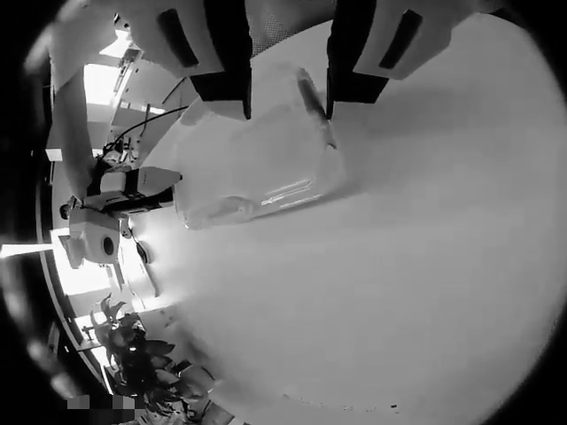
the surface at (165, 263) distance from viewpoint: 39.0 centimetres
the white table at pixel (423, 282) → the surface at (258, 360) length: 30.0 centimetres
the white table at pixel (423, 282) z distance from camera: 13.0 centimetres
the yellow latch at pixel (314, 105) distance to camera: 10.6 centimetres
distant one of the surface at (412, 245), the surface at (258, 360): the surface at (258, 360)
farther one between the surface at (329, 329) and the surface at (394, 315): the surface at (329, 329)
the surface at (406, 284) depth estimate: 13.9 centimetres
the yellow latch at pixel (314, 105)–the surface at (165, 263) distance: 48.4 centimetres
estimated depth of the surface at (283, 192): 19.6 centimetres
